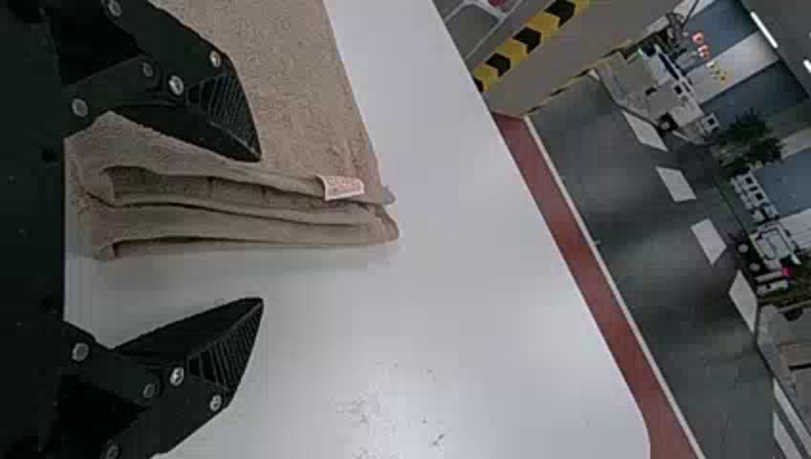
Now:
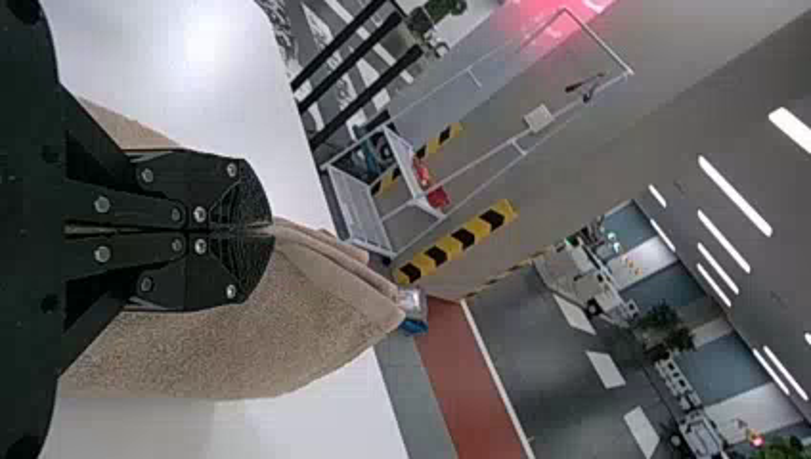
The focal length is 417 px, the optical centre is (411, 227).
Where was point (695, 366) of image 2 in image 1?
[776, 179]
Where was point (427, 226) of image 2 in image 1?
[486, 31]
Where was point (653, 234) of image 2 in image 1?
[751, 30]
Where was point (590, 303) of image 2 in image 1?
[663, 118]
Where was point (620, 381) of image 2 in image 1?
[690, 196]
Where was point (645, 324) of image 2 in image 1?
[725, 139]
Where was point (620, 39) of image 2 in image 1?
out of view
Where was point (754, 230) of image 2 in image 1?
out of view
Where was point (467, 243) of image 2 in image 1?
[532, 45]
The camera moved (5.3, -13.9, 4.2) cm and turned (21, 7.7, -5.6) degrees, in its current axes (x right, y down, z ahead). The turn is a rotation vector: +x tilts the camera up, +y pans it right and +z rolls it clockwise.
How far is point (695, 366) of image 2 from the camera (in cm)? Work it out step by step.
Same point in image 1: (776, 179)
Lens distortion: small
With the camera's turn undone = (776, 179) rotated by (-21, -7.7, 5.6) degrees = (694, 363)
Disparity in y = 363 - 366 = -3 px, too small to triangulate
Depth by eye: about 1087.6 cm
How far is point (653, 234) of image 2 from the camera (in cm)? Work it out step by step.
Same point in image 1: (751, 30)
Lens distortion: small
With the camera's turn undone = (751, 30) rotated by (-21, -7.7, 5.6) degrees = (653, 230)
Disparity in y = 230 - 234 = -4 px, too small to triangulate
Depth by eye: about 1086.2 cm
